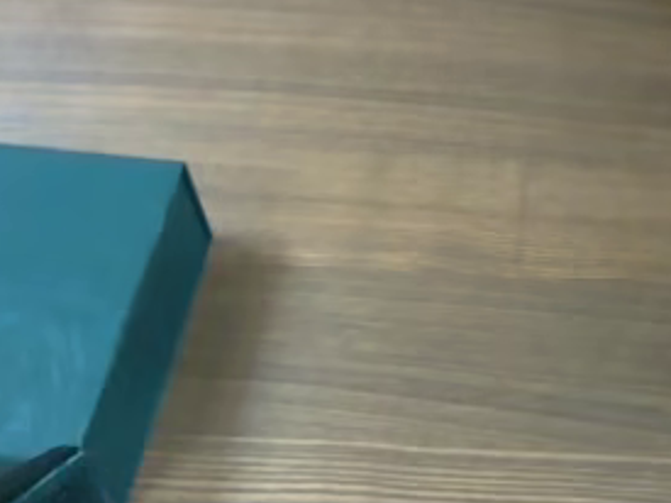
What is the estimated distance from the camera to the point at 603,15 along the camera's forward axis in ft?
2.127

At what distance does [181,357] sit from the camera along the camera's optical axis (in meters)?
0.519

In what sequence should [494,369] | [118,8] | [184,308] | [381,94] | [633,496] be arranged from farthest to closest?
1. [118,8]
2. [381,94]
3. [184,308]
4. [494,369]
5. [633,496]

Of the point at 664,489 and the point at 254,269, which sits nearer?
the point at 664,489

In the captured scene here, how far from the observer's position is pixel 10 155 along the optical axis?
0.505 m

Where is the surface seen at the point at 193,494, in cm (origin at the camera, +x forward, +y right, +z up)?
(47.4, -7.6, -13.5)

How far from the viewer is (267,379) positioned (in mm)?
505

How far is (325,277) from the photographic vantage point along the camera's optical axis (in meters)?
0.538

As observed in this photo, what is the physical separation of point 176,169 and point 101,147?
0.483 feet

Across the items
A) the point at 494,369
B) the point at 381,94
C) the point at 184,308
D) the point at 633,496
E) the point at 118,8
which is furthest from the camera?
the point at 118,8

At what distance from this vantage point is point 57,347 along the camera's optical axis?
0.437 m

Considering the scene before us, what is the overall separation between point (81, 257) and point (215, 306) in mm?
99

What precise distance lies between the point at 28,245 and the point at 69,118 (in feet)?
0.615

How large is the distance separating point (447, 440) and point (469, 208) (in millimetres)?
167

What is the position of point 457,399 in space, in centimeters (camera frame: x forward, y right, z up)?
(48.5, 7.6, -9.0)

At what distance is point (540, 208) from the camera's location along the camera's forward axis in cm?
55.1

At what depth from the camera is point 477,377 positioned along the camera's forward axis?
19.34 inches

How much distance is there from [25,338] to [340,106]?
0.926 feet

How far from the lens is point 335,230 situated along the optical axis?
55.8 cm

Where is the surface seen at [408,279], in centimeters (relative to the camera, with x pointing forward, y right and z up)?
(53.1, 5.0, -1.9)

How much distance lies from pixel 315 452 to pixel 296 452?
11 mm

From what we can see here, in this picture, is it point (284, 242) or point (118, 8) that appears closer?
point (284, 242)
